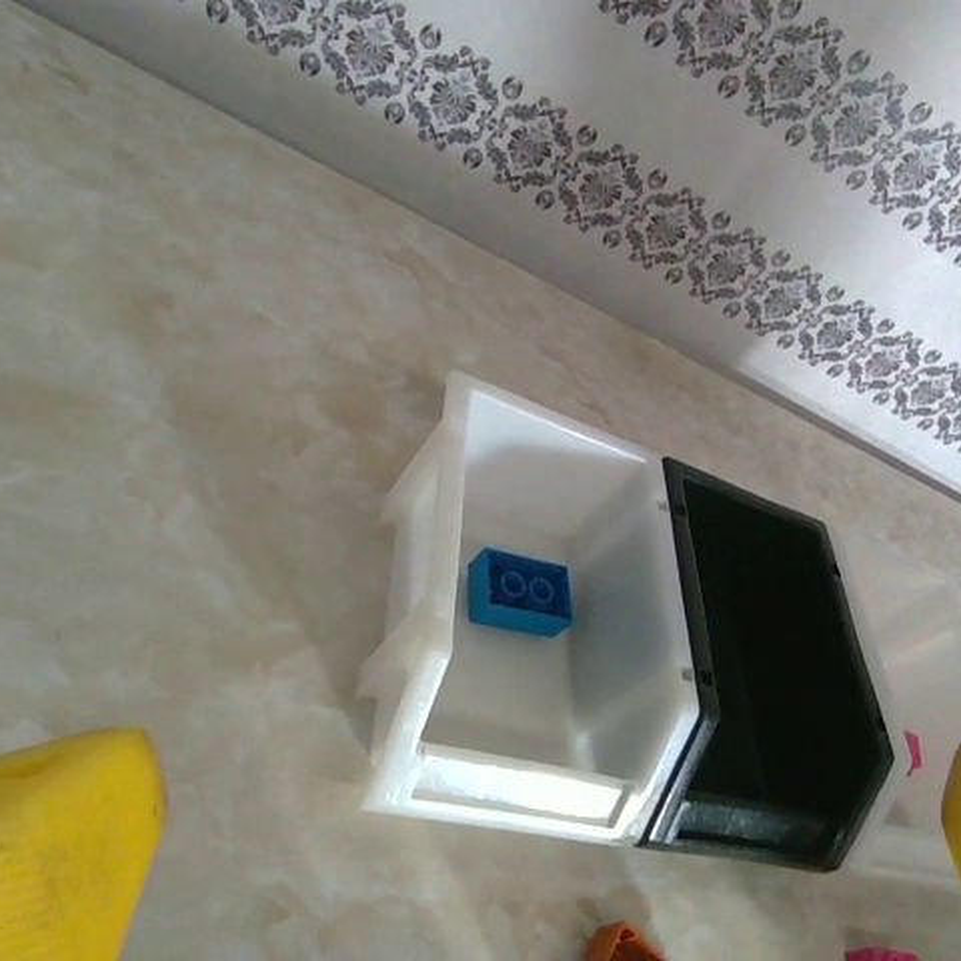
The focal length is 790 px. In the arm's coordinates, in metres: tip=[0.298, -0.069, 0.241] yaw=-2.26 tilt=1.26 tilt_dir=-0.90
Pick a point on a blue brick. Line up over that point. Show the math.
Blue brick: at (519, 595)
Where the gripper would land: below the picture
Error right in the picture ≈ 0.108 m
Error up in the picture ≈ 0.179 m
Picture right, in the arm's axes = (cos(yaw), sin(yaw)) = (cos(-2.26), sin(-2.26)) = (-0.636, -0.772)
Picture up, in the arm's axes = (-sin(yaw), cos(yaw)) = (0.772, -0.636)
Move = error right × picture right + error up × picture up = 0.108 × (-0.636, -0.772) + 0.179 × (0.772, -0.636) = (0.070, -0.197) m
Target = tip + move = (0.298, -0.069) + (0.070, -0.197) = (0.368, -0.266) m
Length of the move = √(0.070² + (-0.197)²) = 0.209 m
Lined up before moving (within 0.02 m)? 0.209 ≥ 0.02, so no
